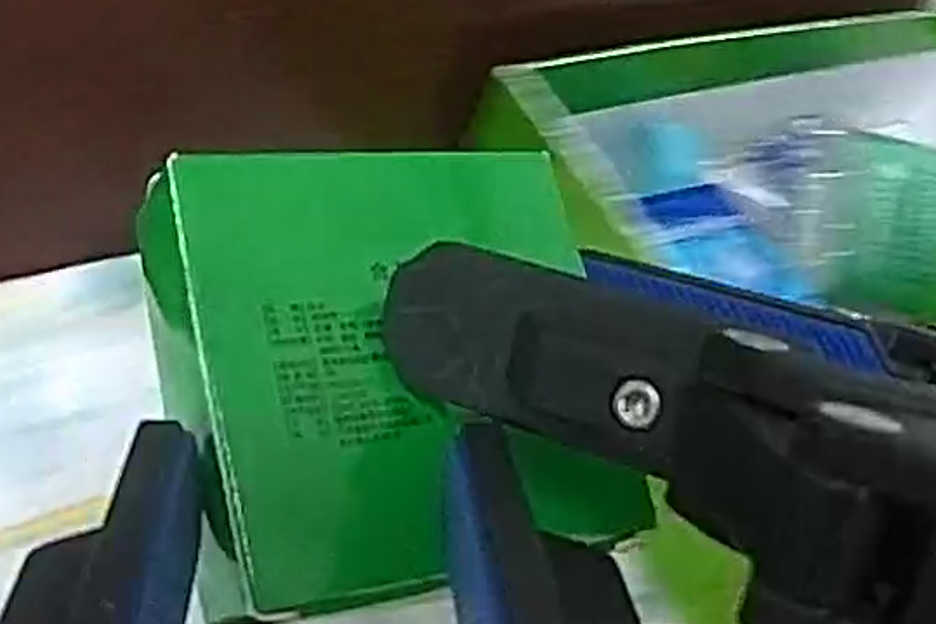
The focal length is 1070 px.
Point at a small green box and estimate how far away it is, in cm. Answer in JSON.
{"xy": [273, 261], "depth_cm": 13.6}
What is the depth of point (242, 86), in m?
0.242
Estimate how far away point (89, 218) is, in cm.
24.7
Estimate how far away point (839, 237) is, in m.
0.294
